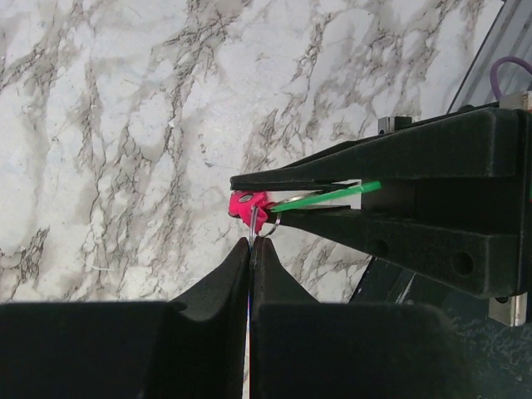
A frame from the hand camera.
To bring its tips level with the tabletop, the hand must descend 26.2 cm.
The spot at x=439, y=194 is 28.9 cm above the tabletop.
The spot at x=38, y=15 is 0.0 cm above the tabletop.
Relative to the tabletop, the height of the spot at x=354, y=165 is 27.9 cm.
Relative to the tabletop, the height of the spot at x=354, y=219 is 27.8 cm.
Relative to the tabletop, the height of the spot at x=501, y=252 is 32.2 cm.
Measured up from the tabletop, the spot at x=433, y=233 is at 30.6 cm.
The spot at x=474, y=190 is 30.6 cm above the tabletop.
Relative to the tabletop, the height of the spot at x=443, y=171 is 30.8 cm.
